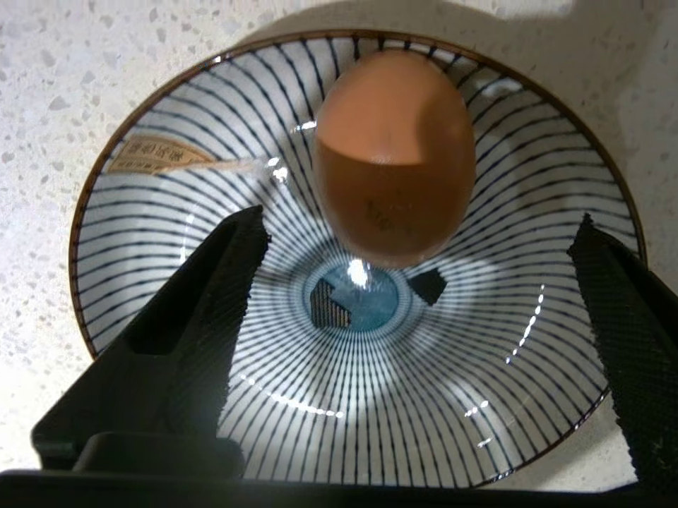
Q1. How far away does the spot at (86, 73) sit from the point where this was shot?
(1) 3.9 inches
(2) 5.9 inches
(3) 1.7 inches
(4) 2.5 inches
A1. 2

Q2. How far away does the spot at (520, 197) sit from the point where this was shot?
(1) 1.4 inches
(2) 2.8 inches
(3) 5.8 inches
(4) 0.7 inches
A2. 3

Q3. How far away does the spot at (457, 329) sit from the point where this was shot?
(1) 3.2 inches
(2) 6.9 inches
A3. 2

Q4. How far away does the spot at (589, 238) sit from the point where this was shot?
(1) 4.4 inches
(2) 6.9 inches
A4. 1

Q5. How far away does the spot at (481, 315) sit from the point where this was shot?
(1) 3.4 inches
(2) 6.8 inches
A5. 2

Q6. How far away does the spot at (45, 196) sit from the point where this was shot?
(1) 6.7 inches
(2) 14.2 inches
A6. 1

